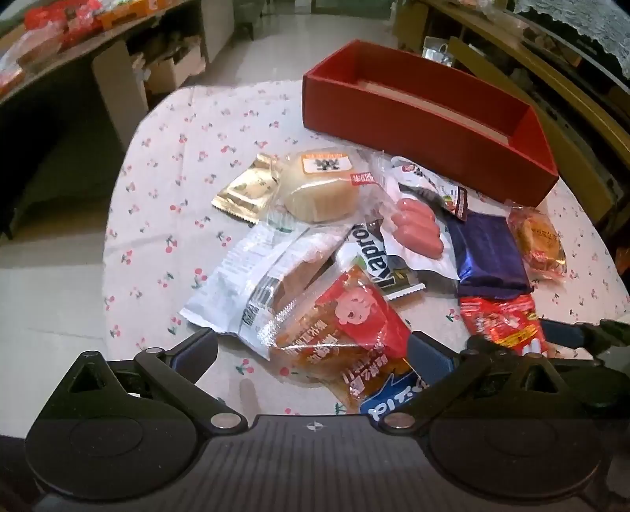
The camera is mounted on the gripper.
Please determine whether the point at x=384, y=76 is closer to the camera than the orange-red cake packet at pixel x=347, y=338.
No.
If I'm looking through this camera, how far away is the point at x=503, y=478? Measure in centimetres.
Around 4 cm.
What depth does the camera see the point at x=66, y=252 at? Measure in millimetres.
Maybe 547 mm.
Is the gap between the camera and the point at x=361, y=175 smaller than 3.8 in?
No.
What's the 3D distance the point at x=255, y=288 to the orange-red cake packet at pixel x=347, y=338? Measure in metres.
Close to 0.06 m.
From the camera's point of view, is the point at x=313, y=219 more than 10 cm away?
Yes.
